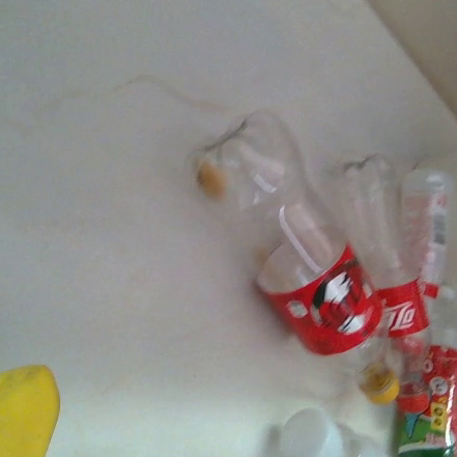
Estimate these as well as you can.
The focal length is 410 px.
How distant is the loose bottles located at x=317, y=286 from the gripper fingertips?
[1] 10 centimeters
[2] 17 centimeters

2

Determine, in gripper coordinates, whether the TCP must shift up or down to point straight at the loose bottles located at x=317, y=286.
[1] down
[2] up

1

